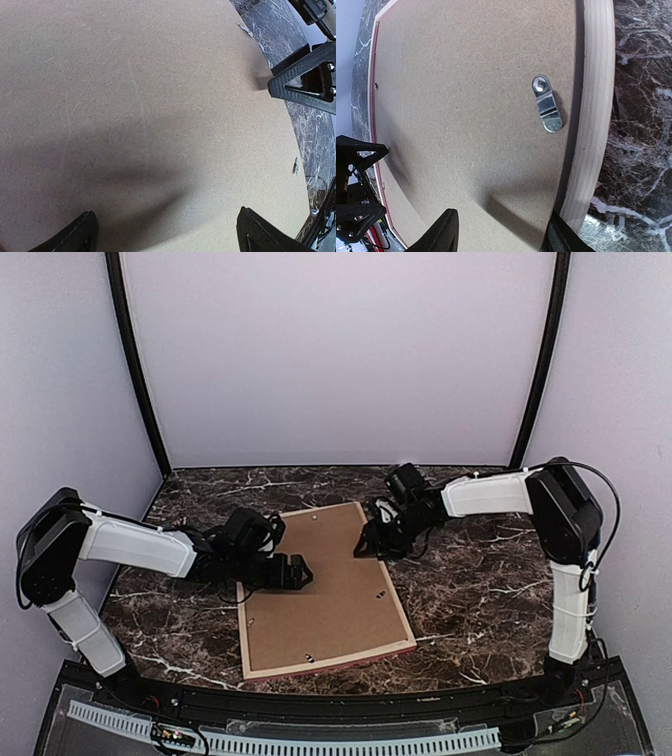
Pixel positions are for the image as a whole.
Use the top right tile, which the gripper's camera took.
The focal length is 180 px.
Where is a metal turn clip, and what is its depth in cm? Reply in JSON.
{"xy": [547, 110], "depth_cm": 7.7}
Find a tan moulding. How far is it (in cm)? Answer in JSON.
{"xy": [593, 104], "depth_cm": 6.7}
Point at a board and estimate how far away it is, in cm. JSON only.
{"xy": [467, 104], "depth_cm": 10.8}
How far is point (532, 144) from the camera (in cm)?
8.4
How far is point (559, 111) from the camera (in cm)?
7.4
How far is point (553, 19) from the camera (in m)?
0.069
